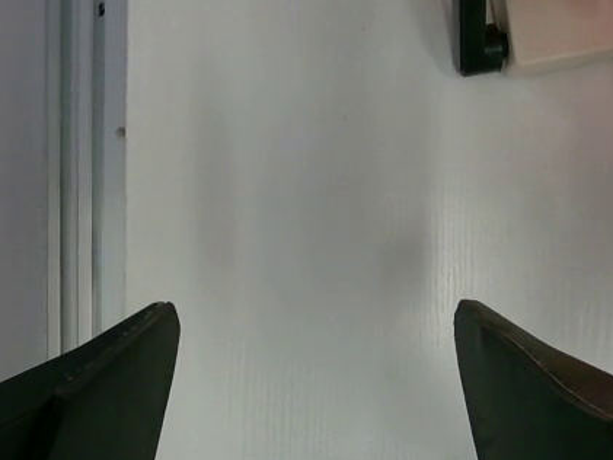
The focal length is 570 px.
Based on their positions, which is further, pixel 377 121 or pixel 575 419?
pixel 377 121

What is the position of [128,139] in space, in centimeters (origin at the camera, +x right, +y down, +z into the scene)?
(-11.0, -5.6, 35.4)

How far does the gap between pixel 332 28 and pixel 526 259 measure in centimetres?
17.7

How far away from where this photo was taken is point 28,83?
372 mm

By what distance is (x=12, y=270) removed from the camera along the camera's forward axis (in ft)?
1.193

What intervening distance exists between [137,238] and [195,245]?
0.124ft

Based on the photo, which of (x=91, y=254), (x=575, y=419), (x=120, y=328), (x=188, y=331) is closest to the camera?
(x=575, y=419)

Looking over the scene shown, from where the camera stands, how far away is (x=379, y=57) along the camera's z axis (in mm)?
335

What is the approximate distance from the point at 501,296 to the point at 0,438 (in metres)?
0.302

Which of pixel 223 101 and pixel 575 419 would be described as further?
pixel 223 101

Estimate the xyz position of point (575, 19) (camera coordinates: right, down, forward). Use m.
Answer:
(0.142, -0.111, 0.298)

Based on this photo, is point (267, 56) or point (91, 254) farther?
point (91, 254)

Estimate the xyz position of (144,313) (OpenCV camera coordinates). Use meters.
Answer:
(-0.038, 0.020, 0.134)

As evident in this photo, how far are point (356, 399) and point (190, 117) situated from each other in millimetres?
199

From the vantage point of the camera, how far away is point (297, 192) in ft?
1.123

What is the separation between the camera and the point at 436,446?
13.19 inches

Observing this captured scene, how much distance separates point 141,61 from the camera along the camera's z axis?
0.352 metres

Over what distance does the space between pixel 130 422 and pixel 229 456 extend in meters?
0.259

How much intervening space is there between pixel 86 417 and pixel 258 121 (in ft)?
0.887

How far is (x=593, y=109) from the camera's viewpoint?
1.056ft

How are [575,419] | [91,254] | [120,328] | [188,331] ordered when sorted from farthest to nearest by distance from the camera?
[91,254] → [188,331] → [120,328] → [575,419]

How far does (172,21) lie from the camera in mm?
350

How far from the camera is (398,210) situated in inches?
13.21
